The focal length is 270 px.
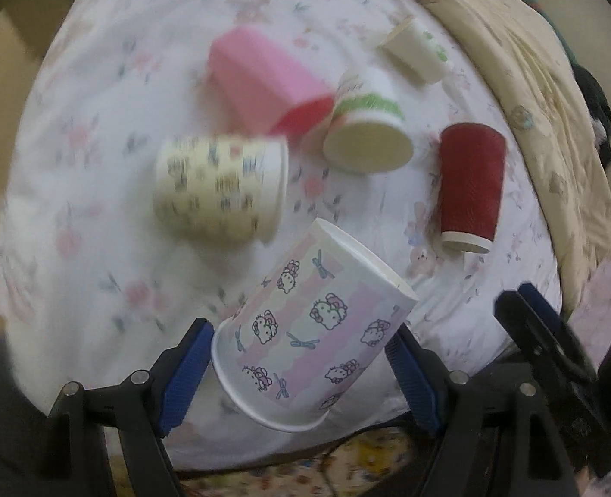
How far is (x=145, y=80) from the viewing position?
6.26 inches

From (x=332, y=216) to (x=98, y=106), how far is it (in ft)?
0.722

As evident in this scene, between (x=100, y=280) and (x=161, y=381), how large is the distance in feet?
0.380

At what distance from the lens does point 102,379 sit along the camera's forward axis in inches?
4.94

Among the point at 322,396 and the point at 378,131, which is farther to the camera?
the point at 378,131

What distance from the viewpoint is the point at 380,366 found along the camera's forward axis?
8.29 inches

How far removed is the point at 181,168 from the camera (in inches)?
4.79

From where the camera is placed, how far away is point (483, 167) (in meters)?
0.215

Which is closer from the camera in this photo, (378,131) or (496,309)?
(496,309)

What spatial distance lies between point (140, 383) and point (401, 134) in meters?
0.204

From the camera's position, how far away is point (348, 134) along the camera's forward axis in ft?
0.589

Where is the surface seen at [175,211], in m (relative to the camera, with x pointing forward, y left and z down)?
(0.129, 0.069, -0.020)

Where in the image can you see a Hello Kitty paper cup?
(310, 335)

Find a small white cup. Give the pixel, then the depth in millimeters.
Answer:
(416, 52), 232 millimeters

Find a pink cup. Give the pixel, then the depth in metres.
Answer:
[263, 85], 0.144 metres

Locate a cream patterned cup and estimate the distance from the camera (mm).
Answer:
[219, 188], 128 mm

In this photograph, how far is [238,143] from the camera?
13.5 cm

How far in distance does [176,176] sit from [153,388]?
10.1 cm

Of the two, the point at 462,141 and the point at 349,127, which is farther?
the point at 462,141

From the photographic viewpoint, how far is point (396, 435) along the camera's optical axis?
0.289 m

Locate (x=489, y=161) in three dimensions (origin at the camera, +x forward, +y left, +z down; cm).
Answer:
(21.4, -18.9, -8.9)

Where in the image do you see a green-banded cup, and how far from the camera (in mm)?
(368, 124), 166 mm

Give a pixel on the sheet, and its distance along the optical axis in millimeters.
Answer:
[82, 218], 131 millimeters
